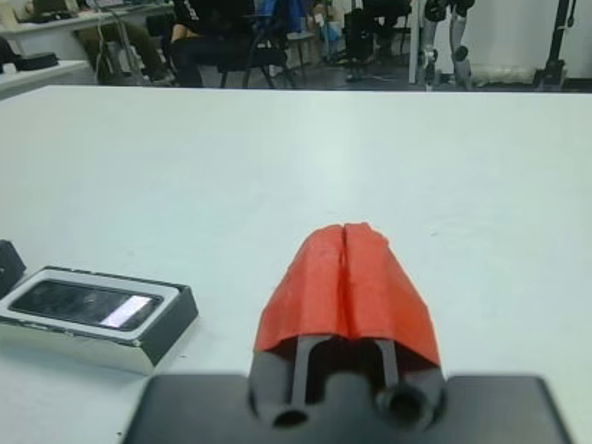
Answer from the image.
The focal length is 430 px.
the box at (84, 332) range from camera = 0.2 m
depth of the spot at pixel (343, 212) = 0.4 m
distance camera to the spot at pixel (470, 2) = 3.0 m
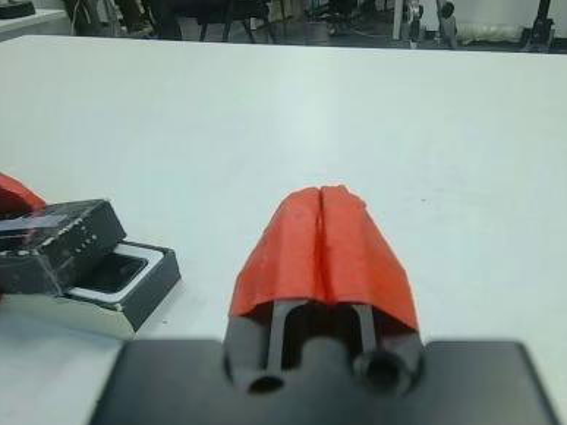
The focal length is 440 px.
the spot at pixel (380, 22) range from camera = 3.9 m
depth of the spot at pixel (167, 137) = 0.4 m
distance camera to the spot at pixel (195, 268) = 0.3 m
